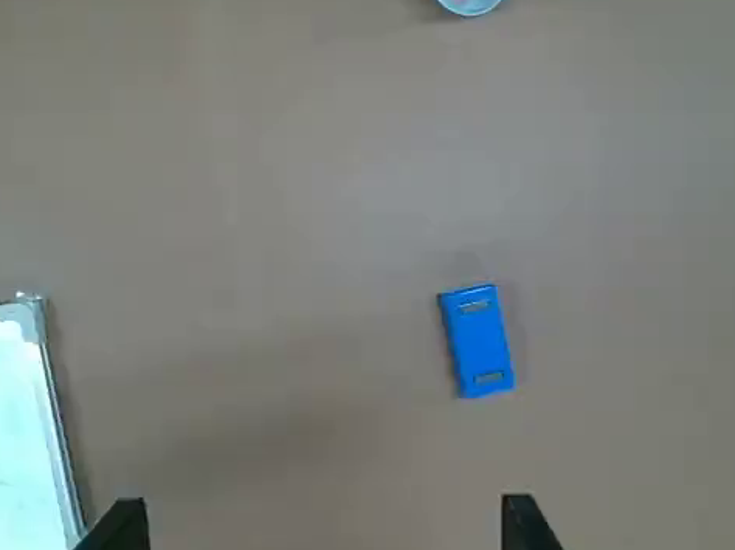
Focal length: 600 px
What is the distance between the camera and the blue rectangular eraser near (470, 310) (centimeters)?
About 60 cm.
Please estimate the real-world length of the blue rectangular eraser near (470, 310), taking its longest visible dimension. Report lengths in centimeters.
Approximately 11 cm.
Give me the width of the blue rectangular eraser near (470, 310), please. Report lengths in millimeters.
The blue rectangular eraser near (470, 310): about 55 mm.
